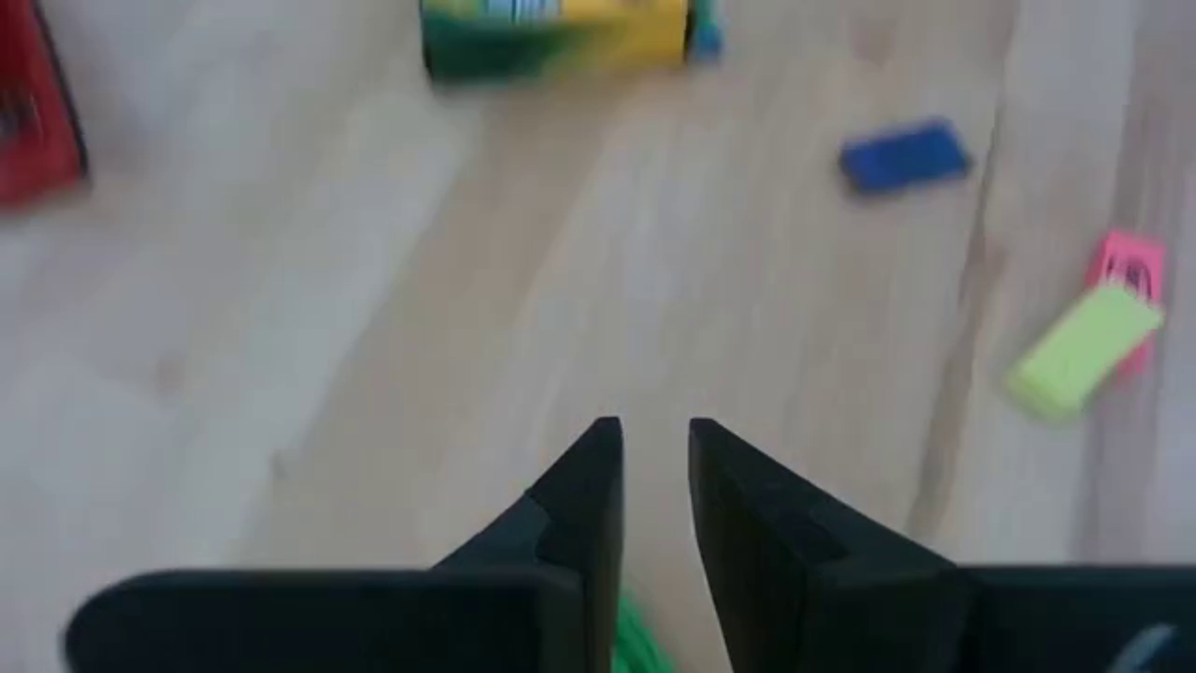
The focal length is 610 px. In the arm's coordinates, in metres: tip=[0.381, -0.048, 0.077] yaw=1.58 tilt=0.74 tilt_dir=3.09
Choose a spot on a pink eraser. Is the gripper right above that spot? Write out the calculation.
Pink eraser: pixel (1127, 262)
Where the gripper would land: (625, 504)
Error right in the picture ≈ 0.175 m
Error up in the picture ≈ 0.078 m
Picture right, in the arm's axes = (cos(yaw), sin(yaw)) = (cos(1.58), sin(1.58)) = (-0.009, 1.000)
Picture up, in the arm's axes = (-sin(yaw), cos(yaw)) = (-1.000, -0.009)
Move = error right × picture right + error up × picture up = 0.175 × (-0.009, 1.000) + 0.078 × (-1.000, -0.009) = (-0.080, 0.174) m
Target = tip + move = (0.381, -0.048) + (-0.080, 0.174) = (0.301, 0.126) m
Distance to move = √((-0.080)² + 0.174²) = 0.192 m
Lined up (within 0.02 m)? 0.192 ≥ 0.02, so no
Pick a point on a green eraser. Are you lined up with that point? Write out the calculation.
Green eraser: pixel (1110, 320)
Where the gripper would land: (625, 504)
Error right in the picture ≈ 0.155 m
Error up in the picture ≈ 0.054 m
Picture right, in the arm's axes = (cos(yaw), sin(yaw)) = (cos(1.58), sin(1.58)) = (-0.009, 1.000)
Picture up, in the arm's axes = (-sin(yaw), cos(yaw)) = (-1.000, -0.009)
Move = error right × picture right + error up × picture up = 0.155 × (-0.009, 1.000) + 0.054 × (-1.000, -0.009) = (-0.055, 0.155) m
Target = tip + move = (0.381, -0.048) + (-0.055, 0.155) = (0.326, 0.107) m
Distance to move = √((-0.055)² + 0.155²) = 0.164 m
Lined up (within 0.02 m)? 0.164 ≥ 0.02, so no
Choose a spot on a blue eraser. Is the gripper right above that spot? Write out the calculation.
Blue eraser: pixel (911, 156)
Where the gripper would land: (625, 504)
Error right in the picture ≈ 0.107 m
Error up in the picture ≈ 0.122 m
Picture right, in the arm's axes = (cos(yaw), sin(yaw)) = (cos(1.58), sin(1.58)) = (-0.009, 1.000)
Picture up, in the arm's axes = (-sin(yaw), cos(yaw)) = (-1.000, -0.009)
Move = error right × picture right + error up × picture up = 0.107 × (-0.009, 1.000) + 0.122 × (-1.000, -0.009) = (-0.123, 0.106) m
Target = tip + move = (0.381, -0.048) + (-0.123, 0.106) = (0.258, 0.058) m
Distance to move = √((-0.123)² + 0.106²) = 0.162 m
Lined up (within 0.02 m)? 0.162 ≥ 0.02, so no
